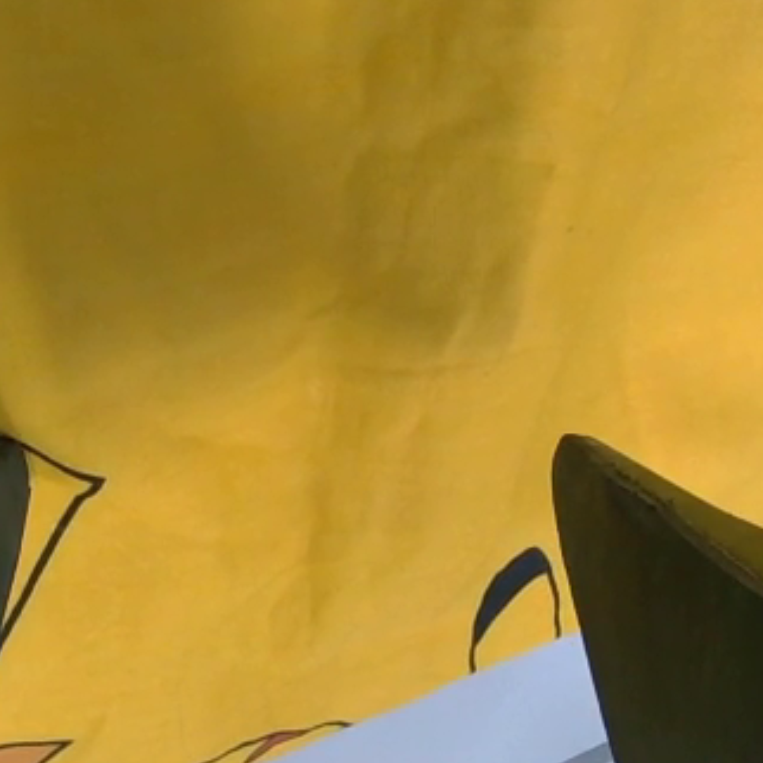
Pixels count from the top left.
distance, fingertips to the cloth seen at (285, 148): 0.050 metres.
